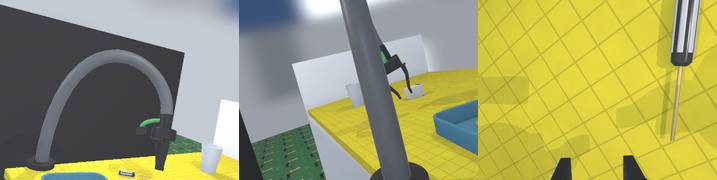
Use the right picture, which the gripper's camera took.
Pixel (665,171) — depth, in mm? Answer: About 159 mm.
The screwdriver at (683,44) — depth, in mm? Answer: About 124 mm.
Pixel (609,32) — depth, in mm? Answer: About 153 mm.
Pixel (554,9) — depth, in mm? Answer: About 163 mm.
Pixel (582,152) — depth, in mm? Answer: About 180 mm.
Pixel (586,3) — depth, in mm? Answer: About 154 mm.
